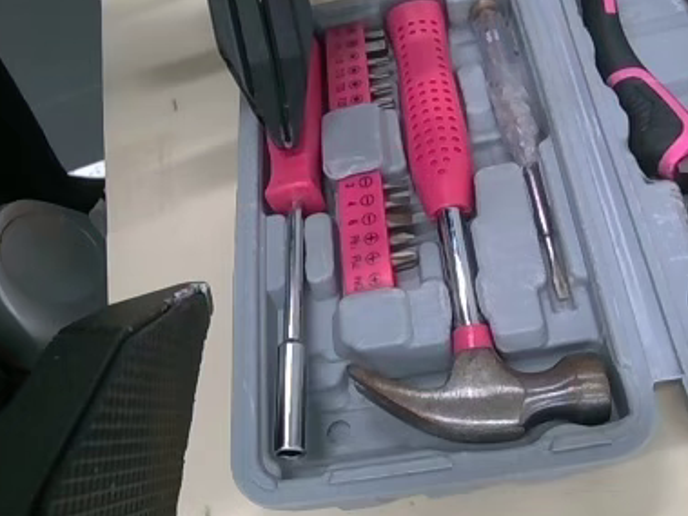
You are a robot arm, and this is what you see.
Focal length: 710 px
- the surface at (634, 282) z-depth: 20 centimeters
- the surface at (264, 422) z-depth: 21 centimeters
- the surface at (621, 449) z-depth: 18 centimeters
- the surface at (354, 33) z-depth: 28 centimeters
